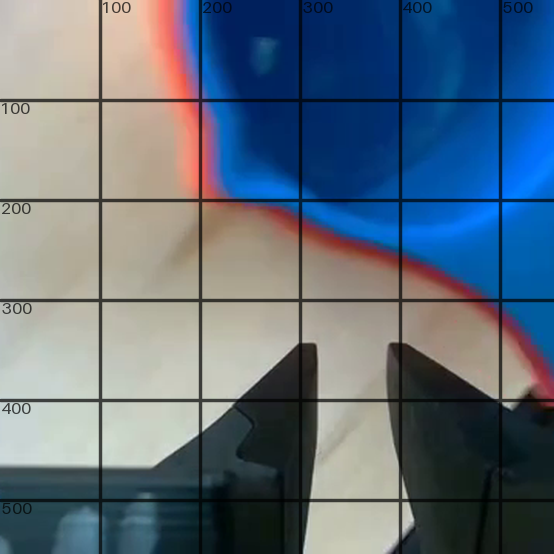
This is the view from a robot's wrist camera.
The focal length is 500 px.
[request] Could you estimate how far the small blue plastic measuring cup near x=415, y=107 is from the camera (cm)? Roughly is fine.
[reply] 13
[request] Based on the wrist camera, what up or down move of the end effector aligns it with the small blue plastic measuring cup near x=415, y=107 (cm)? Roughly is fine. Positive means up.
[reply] 5
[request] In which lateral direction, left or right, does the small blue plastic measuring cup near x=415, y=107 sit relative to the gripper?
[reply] right
